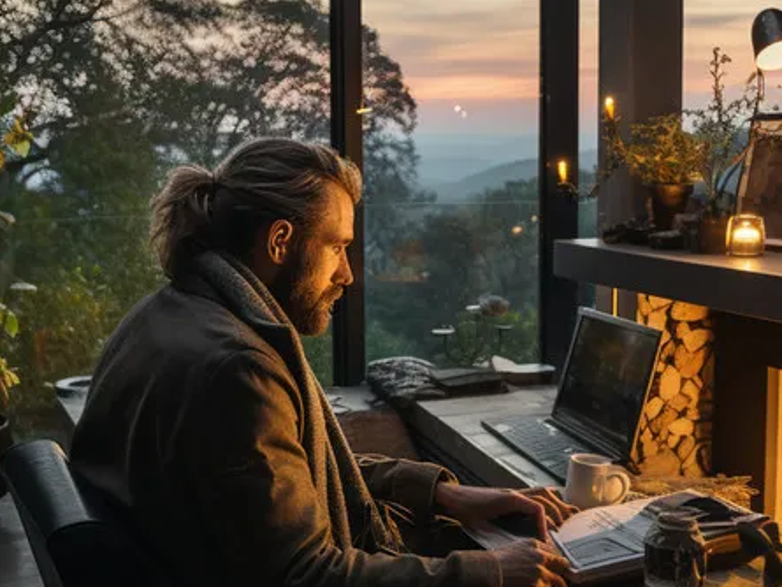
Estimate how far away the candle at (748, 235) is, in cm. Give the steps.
Endpoints: (745, 213), (745, 257)
True size ≈ 10.9 cm
Apparent size = 257 - 213 = 44 px
Focal length ≈ 1080 px
Distance = focal length * true size / apparent size = 1080 * 10.9 / 44 = 267.5 cm
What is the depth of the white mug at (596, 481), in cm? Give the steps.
Endpoints: (565, 481), (630, 481)
True size ≈ 12.2 cm
Apparent size = 630 - 565 = 65 px
Distance = focal length * true size / apparent size = 1080 * 12.2 / 65 = 202.7 cm
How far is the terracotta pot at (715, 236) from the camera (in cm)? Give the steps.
Endpoints: (713, 215), (713, 254)
True size ≈ 10.1 cm
Apparent size = 254 - 215 = 39 px
Distance = focal length * true size / apparent size = 1080 * 10.1 / 39 = 279.7 cm
